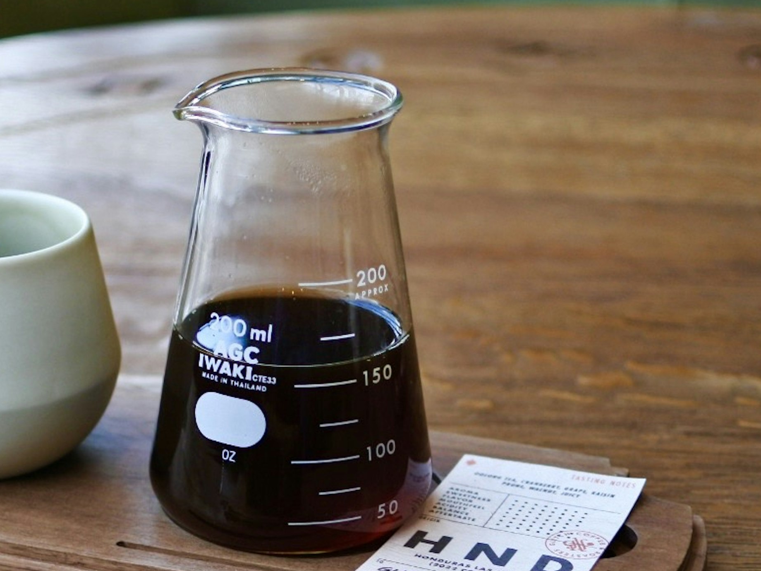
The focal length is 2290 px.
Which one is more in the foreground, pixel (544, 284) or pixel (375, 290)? pixel (375, 290)
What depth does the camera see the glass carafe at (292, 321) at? about 0.570 metres
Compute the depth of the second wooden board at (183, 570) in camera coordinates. about 0.571 metres
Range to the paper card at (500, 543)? about 0.578 metres
